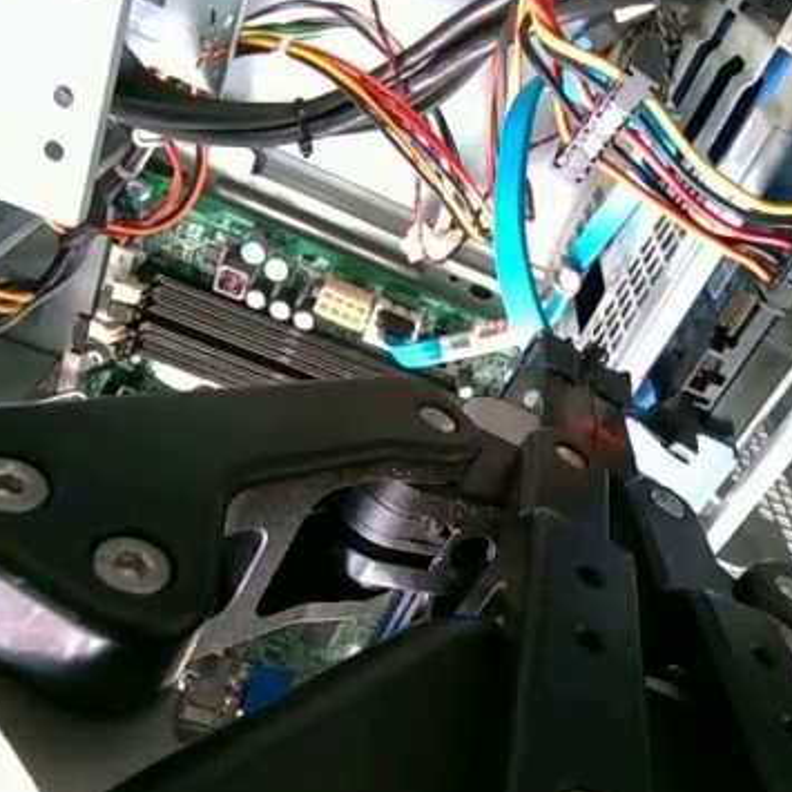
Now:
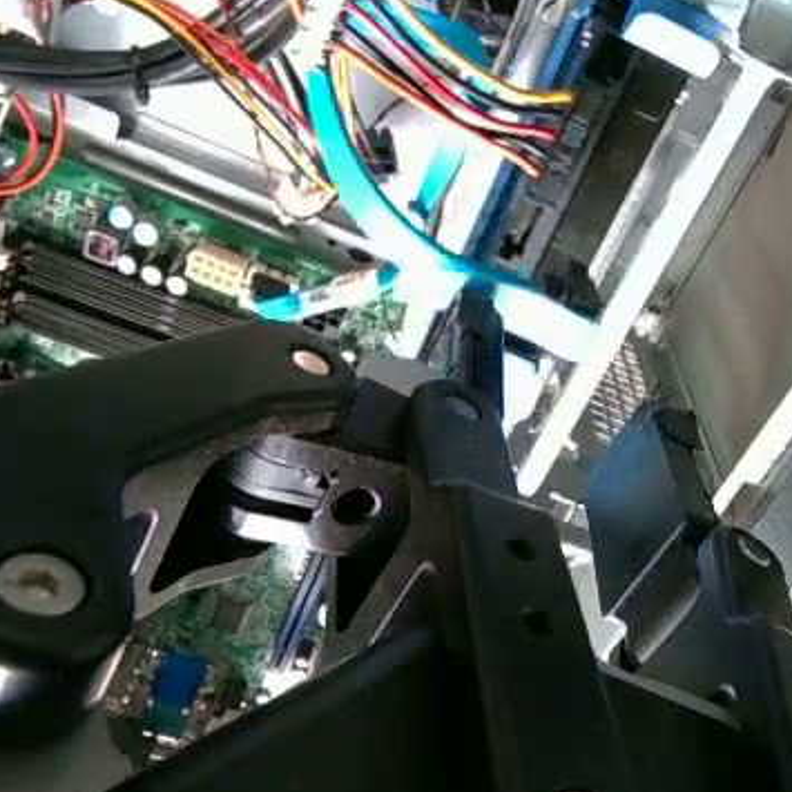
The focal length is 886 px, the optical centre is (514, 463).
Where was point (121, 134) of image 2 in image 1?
[255, 170]
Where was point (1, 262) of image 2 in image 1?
[134, 296]
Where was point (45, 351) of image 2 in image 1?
[161, 377]
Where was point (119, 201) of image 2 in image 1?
[250, 237]
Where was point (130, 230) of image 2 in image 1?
[261, 266]
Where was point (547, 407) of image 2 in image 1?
[732, 484]
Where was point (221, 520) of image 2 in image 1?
on the gripper
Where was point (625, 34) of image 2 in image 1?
out of view
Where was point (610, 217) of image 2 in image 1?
out of view
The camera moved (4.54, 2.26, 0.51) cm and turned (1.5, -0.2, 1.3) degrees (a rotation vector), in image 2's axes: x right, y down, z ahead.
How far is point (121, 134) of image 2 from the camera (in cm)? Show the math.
In image 1: (255, 170)
Lens distortion: small
With the camera's turn undone = (255, 170) rotated by (-1.5, 0.2, -1.3) degrees = (254, 202)
Parallax in x = 254 - 121 = 133 px
Pixels from centre = 254 - 514 = -260 px
Depth = (focal length · move right - pixels from centre · move ahead) / parallax = (886 · 4.54 - (-260) · 0.51) / 133 = (4022.44 - (-132.6)) / 133 = 4155.04 / 133 = 31.2 cm
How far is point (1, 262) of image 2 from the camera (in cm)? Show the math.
In image 1: (134, 296)
Lens distortion: small
With the camera's turn undone = (134, 296) rotated by (-1.5, 0.2, -1.3) degrees = (136, 329)
Parallax in x = 136 - 1 = 135 px
Pixels from centre = 136 - 514 = -378 px
Depth = (focal length · move right - pixels from centre · move ahead) / parallax = (886 · 4.54 - (-378) · 0.51) / 135 = (4022.44 - (-192.78)) / 135 = 4215.22 / 135 = 31.2 cm
